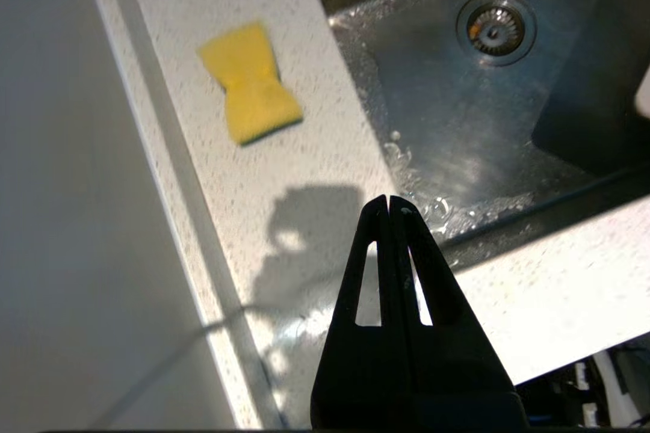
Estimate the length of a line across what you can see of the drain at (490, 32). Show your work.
Actual size ≈ 10.4 cm
Opposite edges: (457, 32), (535, 32)
Size in the image = 535 − 457 = 78 px
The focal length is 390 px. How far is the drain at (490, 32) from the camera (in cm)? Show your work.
Distance from the camera = focal length × actual size / size in the image = 390 × 10.4 / 78 = 52.0 cm
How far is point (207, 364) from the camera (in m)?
0.277
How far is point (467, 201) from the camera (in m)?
0.503
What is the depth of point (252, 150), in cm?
33.0
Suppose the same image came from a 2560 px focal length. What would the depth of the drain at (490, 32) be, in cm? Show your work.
Distance from the camera = focal length × actual size / size in the image = 2560 × 10.4 / 78 = 341.3 cm
